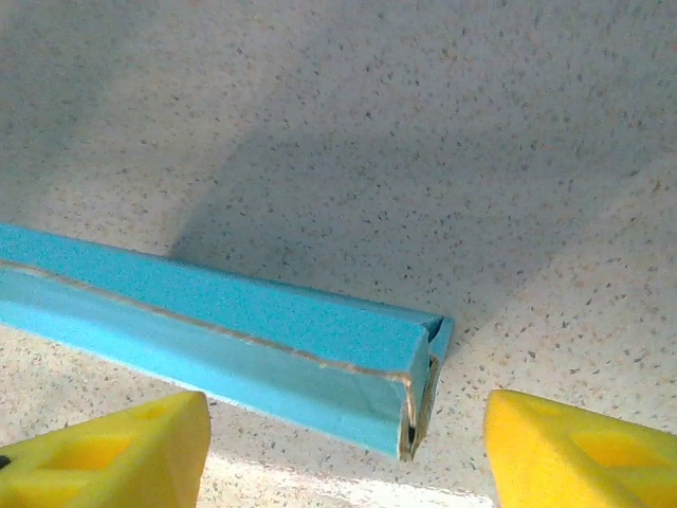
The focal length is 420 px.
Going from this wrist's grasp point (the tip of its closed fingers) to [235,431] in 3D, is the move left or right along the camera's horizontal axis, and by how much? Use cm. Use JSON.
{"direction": "left", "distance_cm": 6.8}

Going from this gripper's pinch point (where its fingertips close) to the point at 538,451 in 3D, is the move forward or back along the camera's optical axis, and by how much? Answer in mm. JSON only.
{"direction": "back", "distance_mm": 24}

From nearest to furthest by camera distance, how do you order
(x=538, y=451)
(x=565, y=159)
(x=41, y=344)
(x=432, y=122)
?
(x=538, y=451) → (x=565, y=159) → (x=432, y=122) → (x=41, y=344)

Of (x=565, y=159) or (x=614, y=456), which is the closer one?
(x=614, y=456)

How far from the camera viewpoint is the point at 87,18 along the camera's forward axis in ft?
1.125

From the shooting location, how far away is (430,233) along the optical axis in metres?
0.242

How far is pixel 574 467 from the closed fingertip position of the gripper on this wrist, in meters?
0.047

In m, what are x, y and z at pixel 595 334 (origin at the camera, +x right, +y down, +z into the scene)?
(0.131, 0.039, 0.211)

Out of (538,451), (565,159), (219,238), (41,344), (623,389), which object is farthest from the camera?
(41,344)

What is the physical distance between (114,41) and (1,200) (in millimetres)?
164

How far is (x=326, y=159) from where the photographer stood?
0.266 m

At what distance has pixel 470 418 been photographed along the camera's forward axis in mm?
224

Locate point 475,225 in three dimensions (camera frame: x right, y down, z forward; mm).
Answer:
(77, -18, 235)

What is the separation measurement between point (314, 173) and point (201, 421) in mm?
200

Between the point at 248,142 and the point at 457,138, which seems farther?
the point at 248,142

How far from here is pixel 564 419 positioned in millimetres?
74

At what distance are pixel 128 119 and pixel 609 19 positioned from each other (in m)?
0.326

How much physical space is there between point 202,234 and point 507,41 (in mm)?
227

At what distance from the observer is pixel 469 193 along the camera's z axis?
23.8 cm

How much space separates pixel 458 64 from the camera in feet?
0.815

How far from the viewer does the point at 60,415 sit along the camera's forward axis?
30.2cm

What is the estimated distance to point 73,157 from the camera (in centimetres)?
32.9

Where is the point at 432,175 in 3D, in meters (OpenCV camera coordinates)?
(0.054, -0.049, 0.245)

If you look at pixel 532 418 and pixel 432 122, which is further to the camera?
pixel 432 122

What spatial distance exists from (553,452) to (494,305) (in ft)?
0.560

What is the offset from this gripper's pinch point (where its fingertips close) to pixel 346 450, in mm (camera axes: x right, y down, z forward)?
(2, 77, 147)

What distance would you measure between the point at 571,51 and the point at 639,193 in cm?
8.8
